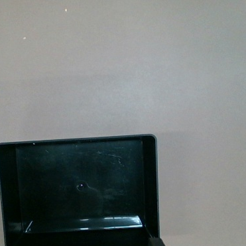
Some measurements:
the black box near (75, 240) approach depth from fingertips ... 14.9 in
